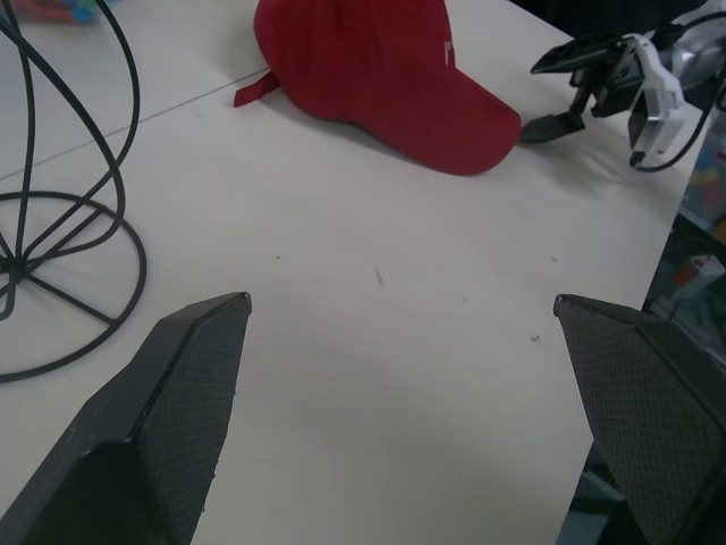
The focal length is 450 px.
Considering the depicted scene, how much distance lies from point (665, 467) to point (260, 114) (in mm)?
373

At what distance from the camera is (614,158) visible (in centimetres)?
47.4

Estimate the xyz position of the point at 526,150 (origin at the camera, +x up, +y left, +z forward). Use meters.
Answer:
(0.124, -0.161, 0.440)

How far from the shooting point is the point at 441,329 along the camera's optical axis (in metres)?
0.289

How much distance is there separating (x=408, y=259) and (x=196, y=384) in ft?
0.838

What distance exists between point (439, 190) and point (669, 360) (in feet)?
1.053

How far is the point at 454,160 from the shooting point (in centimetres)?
38.9

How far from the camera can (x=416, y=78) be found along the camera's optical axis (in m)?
0.368

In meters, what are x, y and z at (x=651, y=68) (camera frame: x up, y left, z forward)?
(0.179, -0.248, 0.381)

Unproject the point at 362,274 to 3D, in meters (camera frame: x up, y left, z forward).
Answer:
(0.001, 0.001, 0.300)

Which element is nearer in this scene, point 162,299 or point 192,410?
point 192,410

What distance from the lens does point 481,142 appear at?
39.6 cm

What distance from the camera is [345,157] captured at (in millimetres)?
370

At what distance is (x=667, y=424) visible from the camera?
0.066 metres

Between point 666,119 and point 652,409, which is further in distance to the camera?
point 666,119

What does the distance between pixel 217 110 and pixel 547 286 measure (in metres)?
0.296

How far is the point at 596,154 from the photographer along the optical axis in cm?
46.8

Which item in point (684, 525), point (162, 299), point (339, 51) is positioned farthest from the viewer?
point (339, 51)

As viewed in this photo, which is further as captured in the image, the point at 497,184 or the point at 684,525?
the point at 497,184

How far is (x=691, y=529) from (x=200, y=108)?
0.387 m

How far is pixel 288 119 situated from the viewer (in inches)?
14.96

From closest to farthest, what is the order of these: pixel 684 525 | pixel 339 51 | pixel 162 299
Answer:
1. pixel 684 525
2. pixel 162 299
3. pixel 339 51

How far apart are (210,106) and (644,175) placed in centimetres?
43.9
